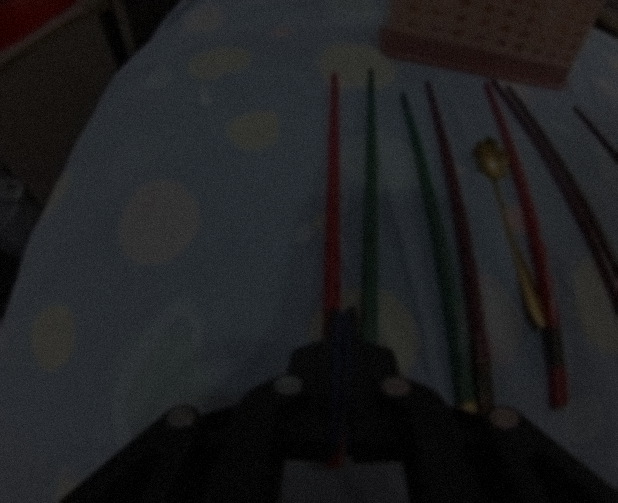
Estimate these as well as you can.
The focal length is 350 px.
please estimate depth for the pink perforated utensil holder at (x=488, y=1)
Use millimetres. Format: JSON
{"estimate_mm": 183}
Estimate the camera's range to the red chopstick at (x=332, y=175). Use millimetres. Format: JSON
{"estimate_mm": 185}
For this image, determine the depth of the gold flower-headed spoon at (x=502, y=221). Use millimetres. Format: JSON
{"estimate_mm": 171}
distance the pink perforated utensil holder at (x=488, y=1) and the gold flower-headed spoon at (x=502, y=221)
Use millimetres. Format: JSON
{"estimate_mm": 172}
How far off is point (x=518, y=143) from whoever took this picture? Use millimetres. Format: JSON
{"estimate_mm": 201}
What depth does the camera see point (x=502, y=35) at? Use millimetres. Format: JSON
{"estimate_mm": 205}
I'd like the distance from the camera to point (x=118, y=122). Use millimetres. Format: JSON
{"estimate_mm": 211}
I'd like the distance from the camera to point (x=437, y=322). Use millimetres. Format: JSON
{"estimate_mm": 146}
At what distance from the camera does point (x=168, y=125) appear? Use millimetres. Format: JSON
{"estimate_mm": 205}
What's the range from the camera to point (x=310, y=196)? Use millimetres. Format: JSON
{"estimate_mm": 179}
